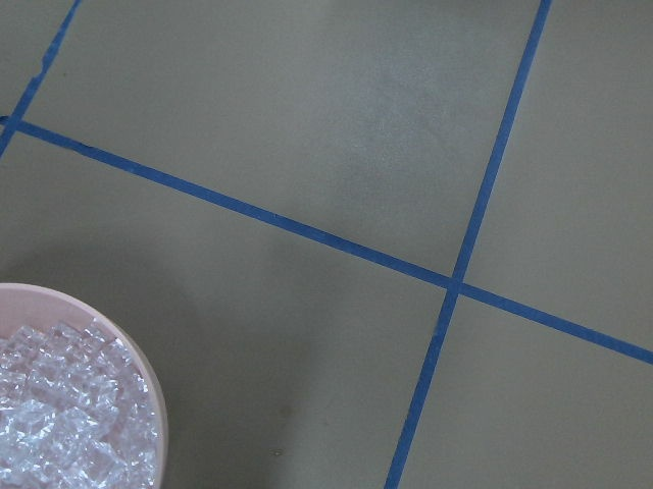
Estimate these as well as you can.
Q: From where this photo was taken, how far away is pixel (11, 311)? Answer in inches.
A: Roughly 12.7 inches
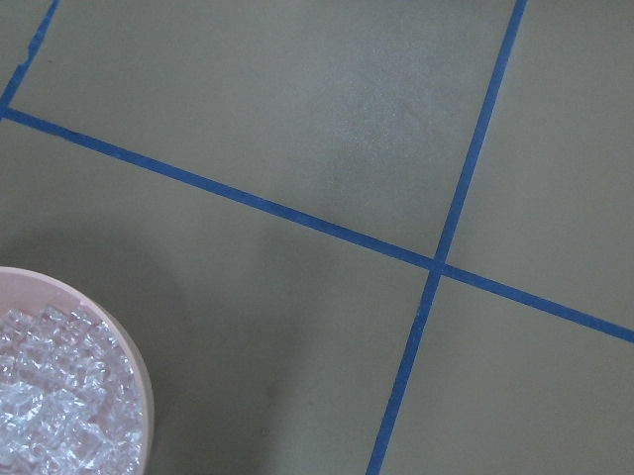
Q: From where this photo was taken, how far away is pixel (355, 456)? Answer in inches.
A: Roughly 14.1 inches
